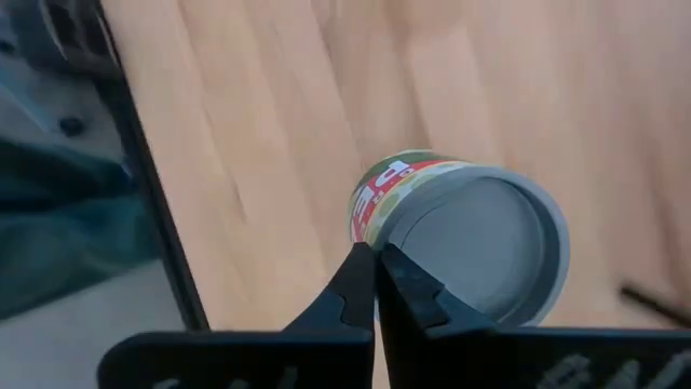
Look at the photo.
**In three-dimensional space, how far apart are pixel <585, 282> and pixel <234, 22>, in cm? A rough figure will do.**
They're about 29 centimeters apart.

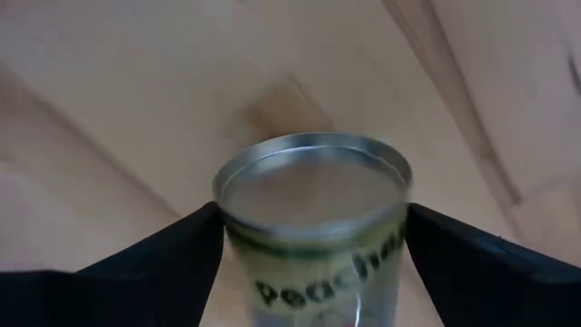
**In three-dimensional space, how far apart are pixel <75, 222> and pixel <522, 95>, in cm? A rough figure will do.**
They're about 23 centimeters apart.

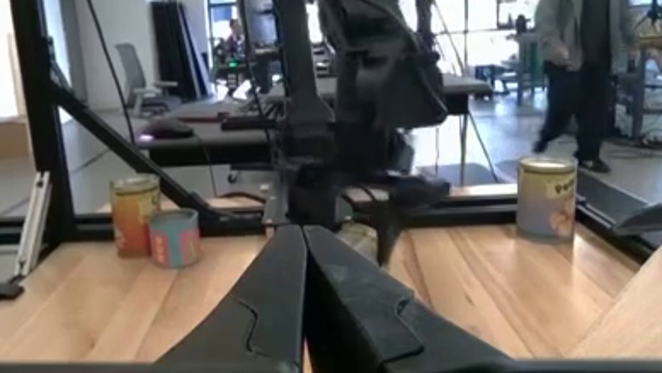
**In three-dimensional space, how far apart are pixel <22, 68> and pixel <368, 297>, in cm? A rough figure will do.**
They're about 76 centimeters apart.

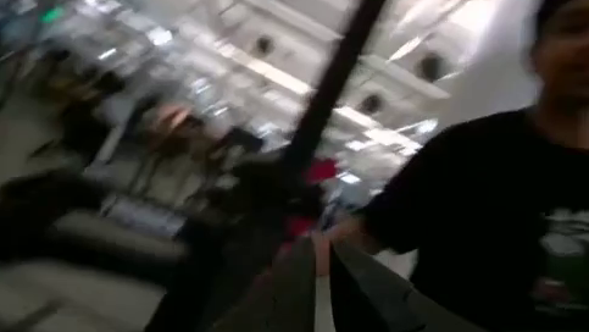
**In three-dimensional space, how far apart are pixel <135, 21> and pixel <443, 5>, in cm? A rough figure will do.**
They're about 325 centimeters apart.

